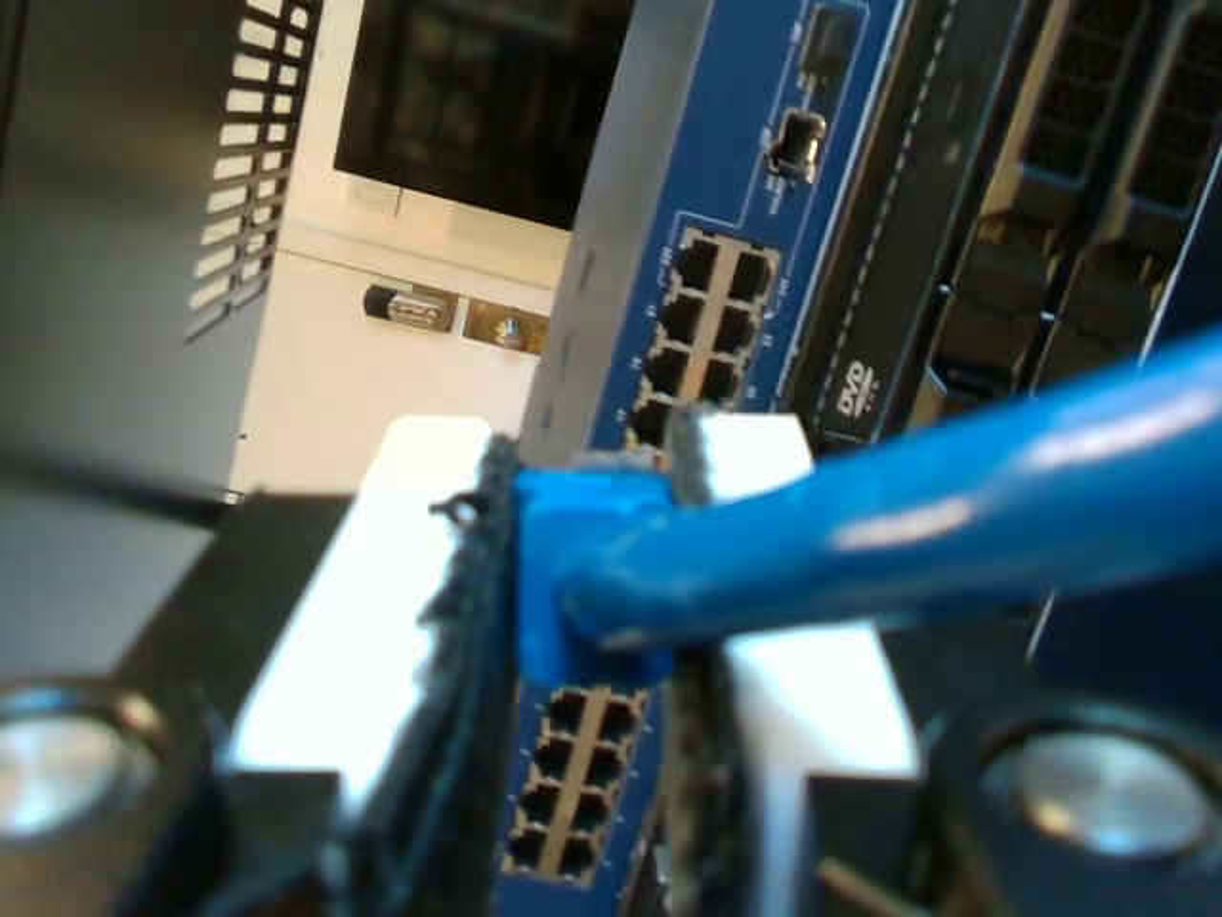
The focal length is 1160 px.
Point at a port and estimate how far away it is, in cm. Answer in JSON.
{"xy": [795, 153], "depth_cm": 28.6}
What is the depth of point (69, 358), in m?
0.33
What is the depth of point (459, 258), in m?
2.95
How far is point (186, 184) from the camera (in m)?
0.43
